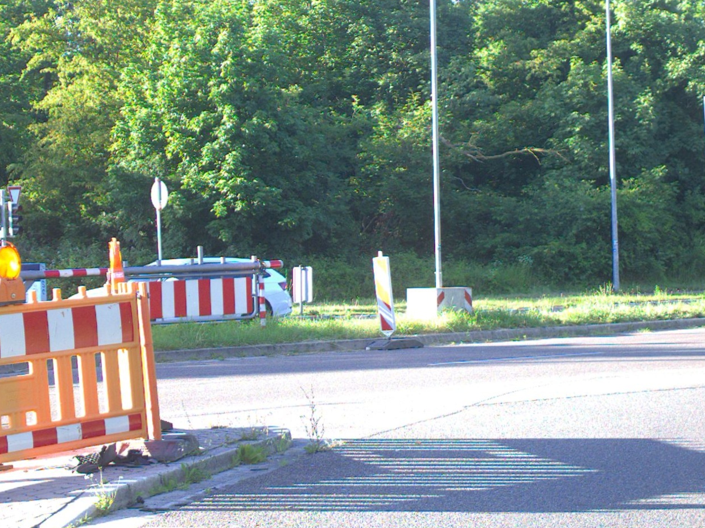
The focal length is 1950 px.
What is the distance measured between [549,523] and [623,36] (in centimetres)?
5783

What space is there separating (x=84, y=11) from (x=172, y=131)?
7.36m

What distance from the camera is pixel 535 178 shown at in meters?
69.8

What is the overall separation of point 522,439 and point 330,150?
43129 mm

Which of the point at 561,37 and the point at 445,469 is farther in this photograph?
the point at 561,37

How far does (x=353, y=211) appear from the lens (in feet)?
192

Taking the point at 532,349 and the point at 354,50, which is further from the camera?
the point at 354,50

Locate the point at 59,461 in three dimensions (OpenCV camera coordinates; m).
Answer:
(-1.90, 1.27, 12.65)

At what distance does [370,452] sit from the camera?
44.3ft

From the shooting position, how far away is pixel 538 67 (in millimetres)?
65907

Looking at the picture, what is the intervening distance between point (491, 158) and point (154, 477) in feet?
176

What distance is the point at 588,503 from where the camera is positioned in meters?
11.1

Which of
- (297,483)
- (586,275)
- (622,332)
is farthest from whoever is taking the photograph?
(586,275)

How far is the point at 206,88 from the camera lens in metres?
55.7

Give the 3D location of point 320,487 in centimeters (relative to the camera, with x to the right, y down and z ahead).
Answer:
(-19, 133, 1168)

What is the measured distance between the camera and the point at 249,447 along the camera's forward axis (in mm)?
12902

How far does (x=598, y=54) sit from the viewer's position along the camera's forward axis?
219ft

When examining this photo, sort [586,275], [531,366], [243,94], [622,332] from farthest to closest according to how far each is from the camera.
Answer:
1. [586,275]
2. [243,94]
3. [622,332]
4. [531,366]

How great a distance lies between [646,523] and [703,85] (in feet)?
191

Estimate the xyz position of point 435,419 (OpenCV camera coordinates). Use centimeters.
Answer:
(68, 127, 1603)

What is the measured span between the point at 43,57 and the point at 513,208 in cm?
2247

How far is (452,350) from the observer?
2639 centimetres

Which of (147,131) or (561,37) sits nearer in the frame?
(147,131)
